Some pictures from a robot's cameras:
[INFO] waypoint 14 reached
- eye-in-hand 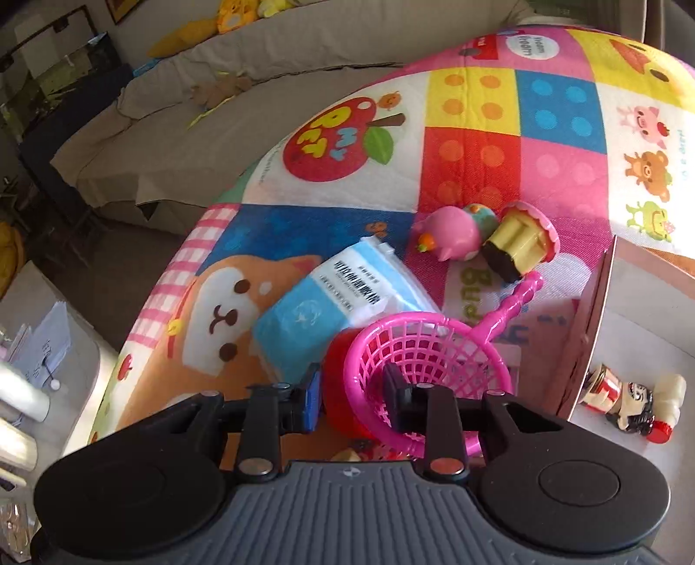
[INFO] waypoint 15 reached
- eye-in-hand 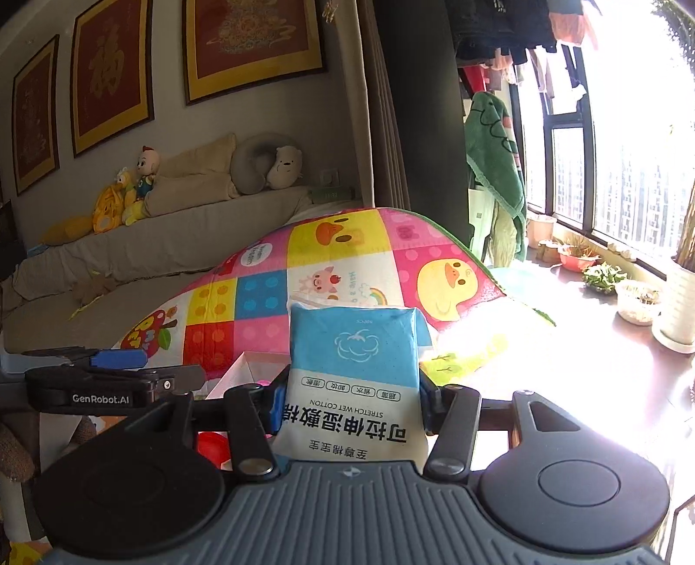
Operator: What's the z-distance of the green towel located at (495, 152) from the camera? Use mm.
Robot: 1249 millimeters.
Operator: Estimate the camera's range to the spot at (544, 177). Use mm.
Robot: 2695 millimeters.
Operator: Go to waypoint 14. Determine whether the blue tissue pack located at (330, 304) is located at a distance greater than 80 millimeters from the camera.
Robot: Yes.
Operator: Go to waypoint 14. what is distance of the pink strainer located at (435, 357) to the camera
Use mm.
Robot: 161 millimeters.
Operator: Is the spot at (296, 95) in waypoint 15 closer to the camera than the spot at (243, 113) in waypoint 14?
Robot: No.
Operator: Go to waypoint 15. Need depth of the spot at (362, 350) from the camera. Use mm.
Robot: 115 millimeters.
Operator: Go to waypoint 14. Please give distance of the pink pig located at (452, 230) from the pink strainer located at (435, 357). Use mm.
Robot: 110 millimeters.
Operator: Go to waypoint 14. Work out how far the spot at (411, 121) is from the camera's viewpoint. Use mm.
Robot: 298 millimeters.
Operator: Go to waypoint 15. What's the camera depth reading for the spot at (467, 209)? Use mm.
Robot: 1110 millimeters.
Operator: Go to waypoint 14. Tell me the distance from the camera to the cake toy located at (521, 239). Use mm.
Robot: 201 millimeters.
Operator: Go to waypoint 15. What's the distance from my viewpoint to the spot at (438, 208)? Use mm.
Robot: 1088 millimeters.
